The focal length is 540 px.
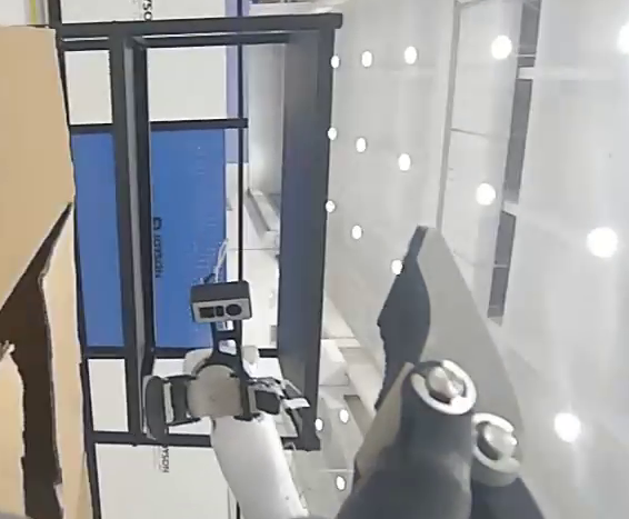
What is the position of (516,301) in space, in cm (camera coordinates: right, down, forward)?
(166.3, 34.3, 518.0)

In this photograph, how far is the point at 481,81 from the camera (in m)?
5.10

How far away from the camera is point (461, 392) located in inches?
3.49

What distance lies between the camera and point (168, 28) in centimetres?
78.7

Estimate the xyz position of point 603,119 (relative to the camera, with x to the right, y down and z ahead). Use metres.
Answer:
(2.021, -1.007, 4.335)

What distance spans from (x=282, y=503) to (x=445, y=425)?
2.336 feet

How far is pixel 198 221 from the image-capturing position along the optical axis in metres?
3.15

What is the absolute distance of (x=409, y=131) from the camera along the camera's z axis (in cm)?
587.3

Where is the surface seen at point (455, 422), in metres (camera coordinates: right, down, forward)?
(0.019, 0.022, 0.083)

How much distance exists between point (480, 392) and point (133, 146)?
0.96m

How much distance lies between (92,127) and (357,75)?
4238mm

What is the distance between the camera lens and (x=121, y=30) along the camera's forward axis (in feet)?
2.55

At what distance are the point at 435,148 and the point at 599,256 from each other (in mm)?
1781

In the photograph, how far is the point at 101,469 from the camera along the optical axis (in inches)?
135.01

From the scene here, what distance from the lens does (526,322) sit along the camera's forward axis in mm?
5108

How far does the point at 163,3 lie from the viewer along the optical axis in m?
2.69

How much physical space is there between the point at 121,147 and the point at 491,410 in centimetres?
85.9

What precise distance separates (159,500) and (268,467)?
10.913 feet
